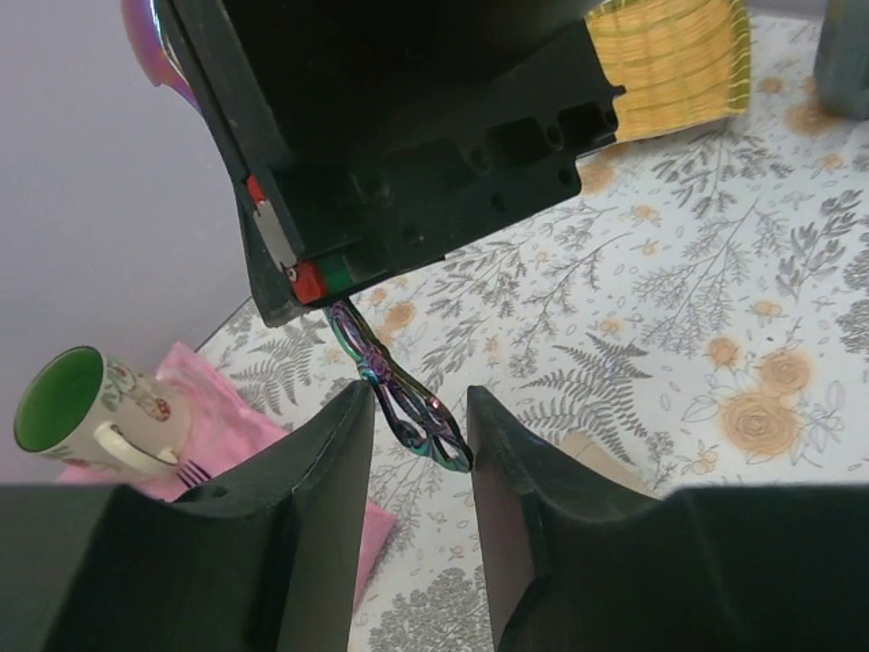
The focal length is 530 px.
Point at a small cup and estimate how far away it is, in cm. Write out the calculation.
Pixel: (91, 413)
Endpoints: (88, 467), (121, 363)
Size in the image = sqrt((121 - 88)^2 + (467 - 363)^2) = 109 px
Actual size ≈ 9.5 cm
Distance from the camera = focal length * actual size / size in the image = 530 * 9.5 / 109 = 46.2 cm
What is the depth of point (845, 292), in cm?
36.6
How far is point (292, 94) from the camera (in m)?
0.061
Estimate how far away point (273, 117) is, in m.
0.060
